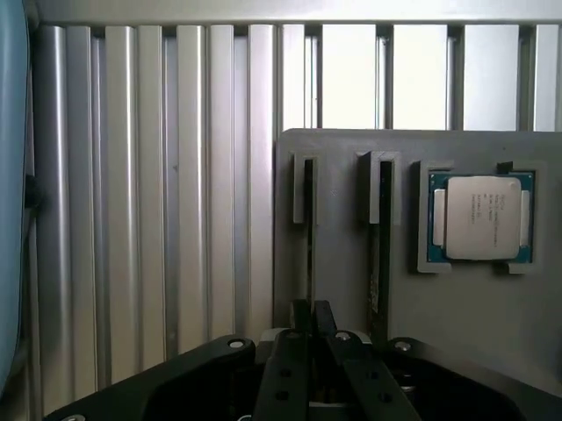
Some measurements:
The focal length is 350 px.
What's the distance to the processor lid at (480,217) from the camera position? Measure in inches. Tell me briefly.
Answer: Along the camera's viewing axis, the processor lid at (480,217) is 6.8 inches out.
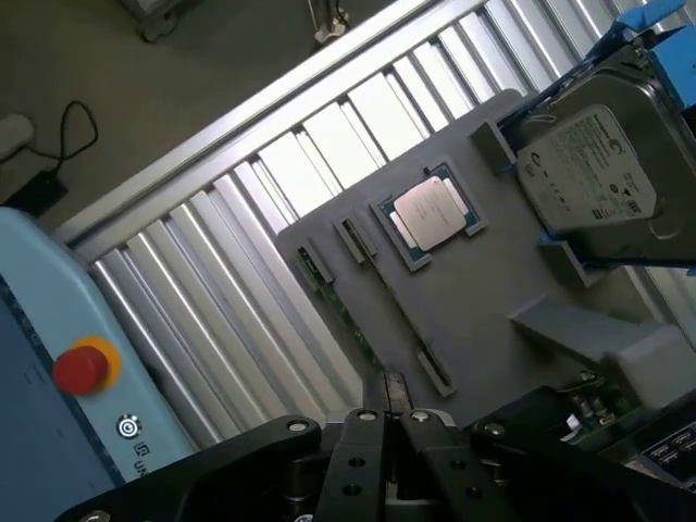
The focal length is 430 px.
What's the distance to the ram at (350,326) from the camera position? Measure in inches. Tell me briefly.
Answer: Along the camera's viewing axis, the ram at (350,326) is 12.5 inches out.
